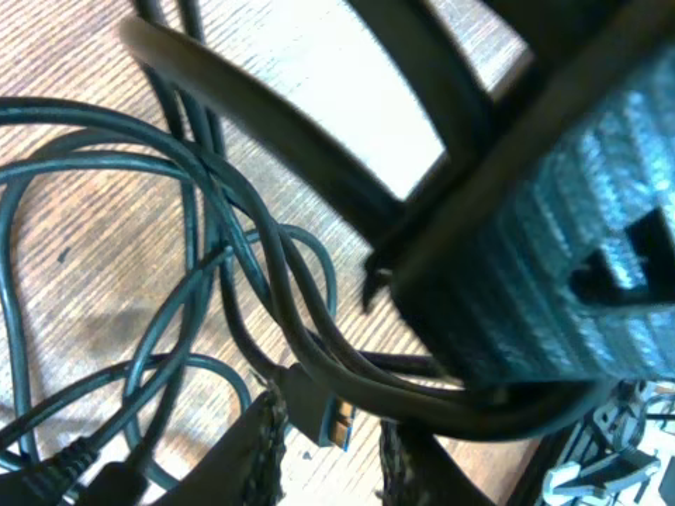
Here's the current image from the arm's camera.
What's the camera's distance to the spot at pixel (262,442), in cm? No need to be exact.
7 cm.
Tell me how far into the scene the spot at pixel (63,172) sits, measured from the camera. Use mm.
182 mm.
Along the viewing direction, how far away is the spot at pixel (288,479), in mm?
249 mm.
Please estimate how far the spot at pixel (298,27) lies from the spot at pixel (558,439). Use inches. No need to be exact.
14 in.
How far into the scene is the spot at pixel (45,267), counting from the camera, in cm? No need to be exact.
18 cm.
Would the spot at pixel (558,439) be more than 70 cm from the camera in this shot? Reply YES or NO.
NO.
